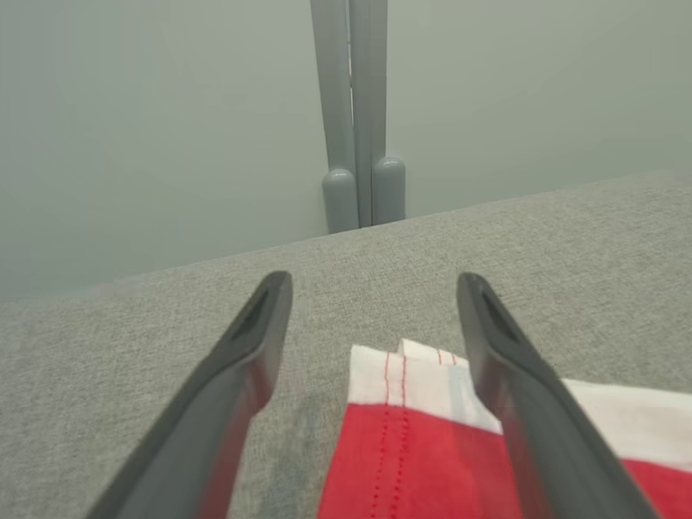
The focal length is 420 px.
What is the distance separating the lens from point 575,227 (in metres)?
0.211

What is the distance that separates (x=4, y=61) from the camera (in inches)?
13.82

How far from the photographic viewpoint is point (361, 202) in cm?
53.6

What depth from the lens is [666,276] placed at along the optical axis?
6.90 inches

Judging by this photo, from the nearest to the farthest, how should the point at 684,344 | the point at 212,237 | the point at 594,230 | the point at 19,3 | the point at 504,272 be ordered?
the point at 684,344, the point at 504,272, the point at 594,230, the point at 19,3, the point at 212,237

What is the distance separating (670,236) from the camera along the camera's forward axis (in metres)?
0.199

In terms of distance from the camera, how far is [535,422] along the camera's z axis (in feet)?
0.217

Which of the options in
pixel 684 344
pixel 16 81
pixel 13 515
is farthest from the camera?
pixel 16 81

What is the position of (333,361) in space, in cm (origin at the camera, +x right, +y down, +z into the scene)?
(-0.4, 3.7, 15.3)

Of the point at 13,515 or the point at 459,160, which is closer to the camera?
the point at 13,515

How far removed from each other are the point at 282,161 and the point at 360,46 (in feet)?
0.471

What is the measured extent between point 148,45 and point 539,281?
14.75 inches

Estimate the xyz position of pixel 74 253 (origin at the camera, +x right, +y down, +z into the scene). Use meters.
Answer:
(-0.306, -0.007, 0.483)

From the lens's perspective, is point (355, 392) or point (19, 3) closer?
point (355, 392)

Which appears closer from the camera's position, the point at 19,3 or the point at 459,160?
the point at 19,3

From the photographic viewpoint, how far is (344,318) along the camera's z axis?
0.170 m

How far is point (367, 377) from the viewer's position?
14.2 centimetres

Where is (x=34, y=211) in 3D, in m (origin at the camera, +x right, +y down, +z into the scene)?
(-0.321, -0.050, 0.441)

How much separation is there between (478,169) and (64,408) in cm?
52.4

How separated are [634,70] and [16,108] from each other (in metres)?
0.678

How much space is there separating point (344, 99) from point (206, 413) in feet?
1.408

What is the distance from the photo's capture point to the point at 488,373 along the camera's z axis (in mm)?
80

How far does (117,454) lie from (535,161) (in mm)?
583
